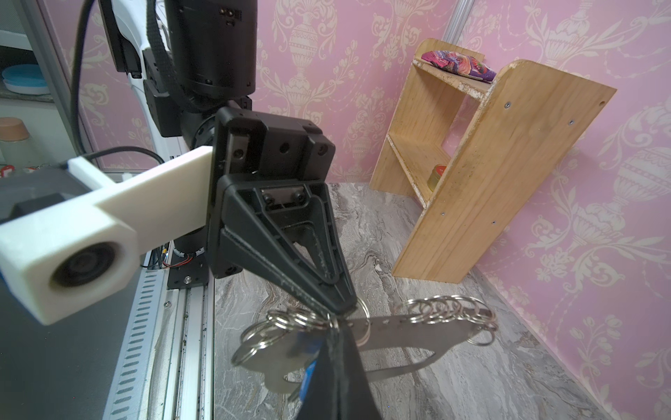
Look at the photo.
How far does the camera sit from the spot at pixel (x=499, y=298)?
64.7 centimeters
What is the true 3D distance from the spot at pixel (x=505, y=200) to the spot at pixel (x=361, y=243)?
35.8 centimeters
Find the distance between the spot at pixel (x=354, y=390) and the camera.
6.4 centimeters
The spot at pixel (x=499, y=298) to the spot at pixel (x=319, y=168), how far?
72.0 centimeters
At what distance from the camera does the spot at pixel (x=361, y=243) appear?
68.4 centimeters
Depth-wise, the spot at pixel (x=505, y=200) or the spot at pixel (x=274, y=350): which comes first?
the spot at pixel (x=274, y=350)
